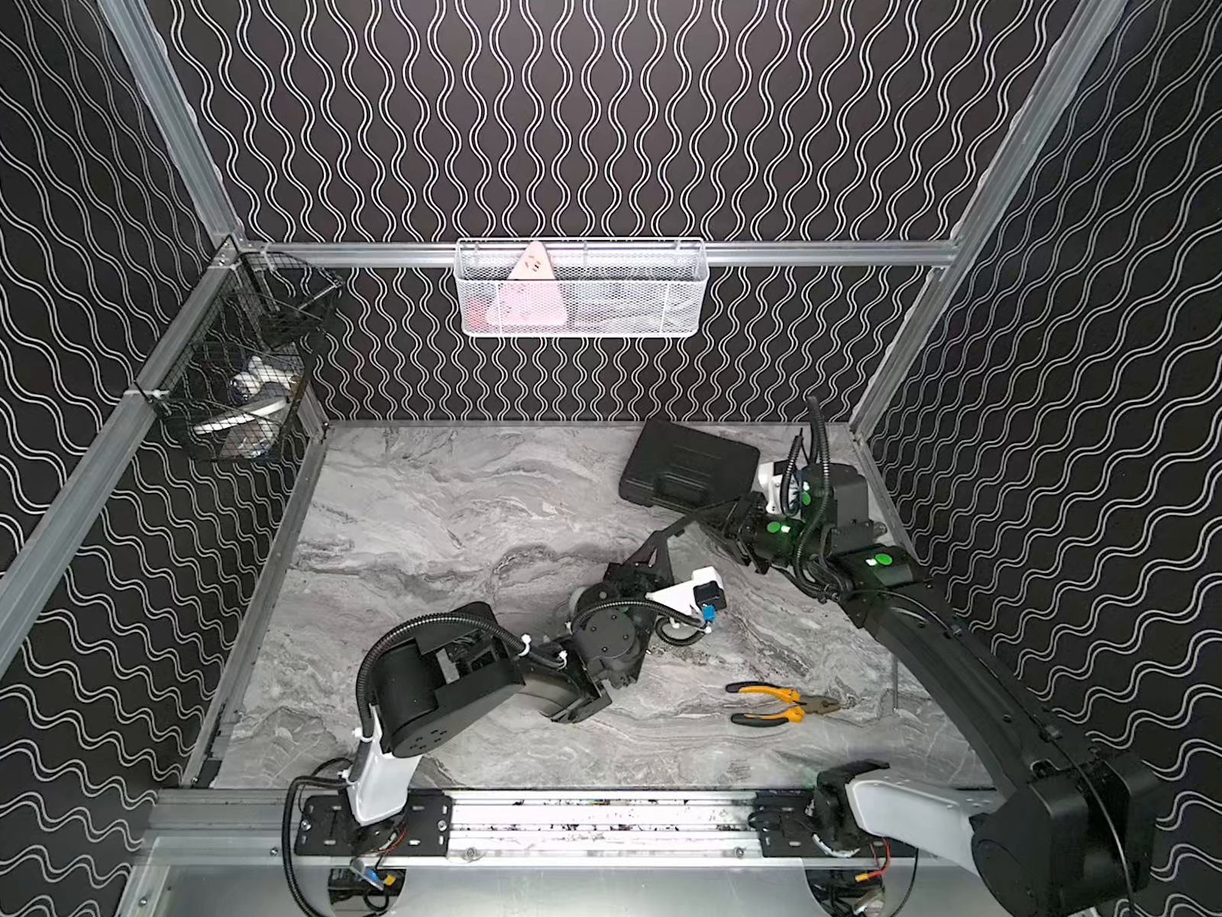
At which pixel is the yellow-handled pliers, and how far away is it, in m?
(800, 703), 0.863 m
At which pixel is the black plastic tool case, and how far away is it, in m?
(670, 466), 1.090 m
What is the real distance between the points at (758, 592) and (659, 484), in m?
0.257
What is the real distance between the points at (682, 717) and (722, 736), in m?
0.061
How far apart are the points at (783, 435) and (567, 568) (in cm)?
57.5
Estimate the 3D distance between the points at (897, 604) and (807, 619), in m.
0.453
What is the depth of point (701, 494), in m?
1.059
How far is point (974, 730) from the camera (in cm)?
51.4
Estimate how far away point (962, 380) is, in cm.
95.6
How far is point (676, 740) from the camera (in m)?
0.836
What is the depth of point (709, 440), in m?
1.149
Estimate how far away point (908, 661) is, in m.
0.524
